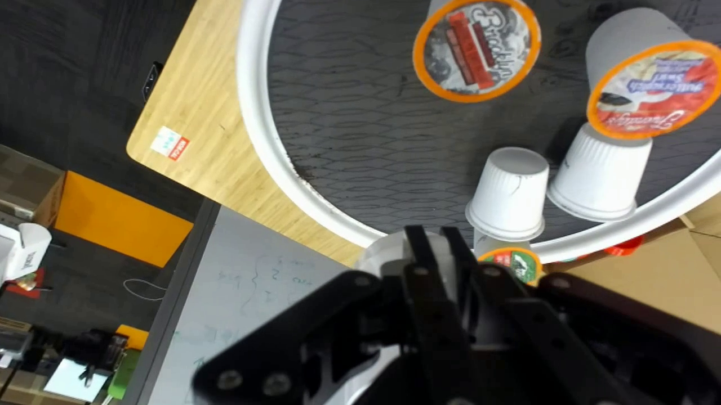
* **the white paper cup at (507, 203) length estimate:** 6 centimeters.
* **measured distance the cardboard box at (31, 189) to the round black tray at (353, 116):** 226 centimeters.
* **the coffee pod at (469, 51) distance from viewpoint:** 17 centimeters.
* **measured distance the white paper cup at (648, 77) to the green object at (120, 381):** 484 centimeters.
